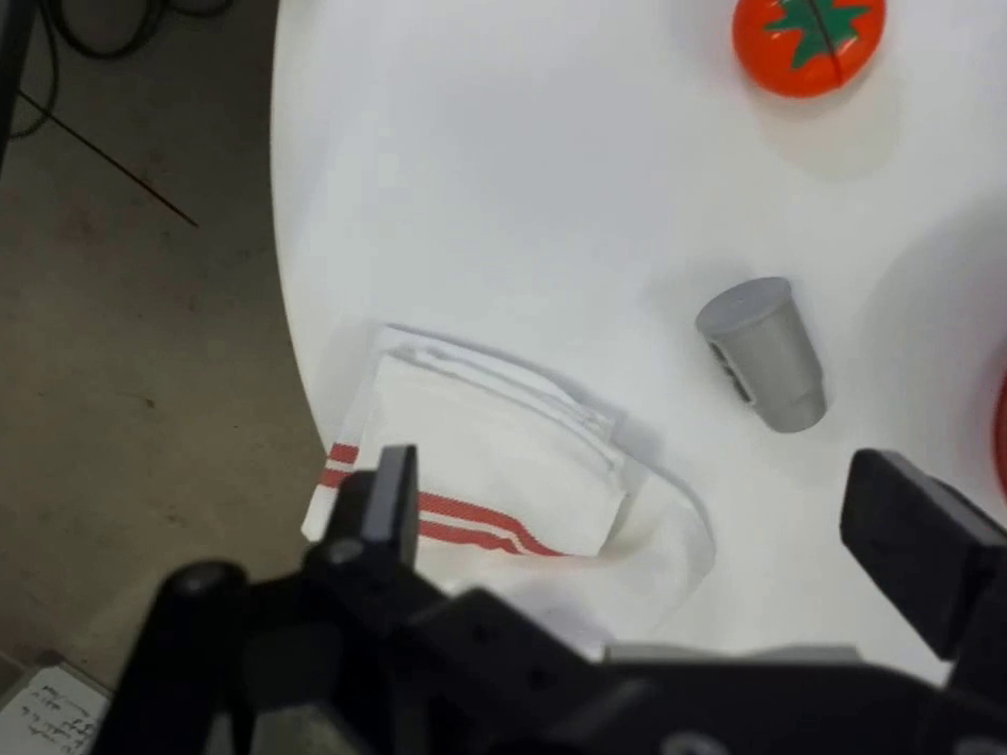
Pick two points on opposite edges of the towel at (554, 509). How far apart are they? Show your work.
True size: about 20.8 cm
Edge pixels: (343, 422), (705, 572)
Size in pixels = sqrt((705 - 343)^2 + (572 - 422)^2) = 392 px
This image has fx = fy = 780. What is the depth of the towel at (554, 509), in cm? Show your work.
Depth = focal length * true size / size in pixels = 780 * 20.8 / 392 = 41.4 cm
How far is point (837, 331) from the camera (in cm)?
39.7
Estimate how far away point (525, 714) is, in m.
0.08
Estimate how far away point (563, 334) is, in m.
0.42
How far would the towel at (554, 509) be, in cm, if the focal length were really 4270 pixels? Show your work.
Depth = focal length * true size / size in pixels = 4270 * 20.8 / 392 = 226.6 cm
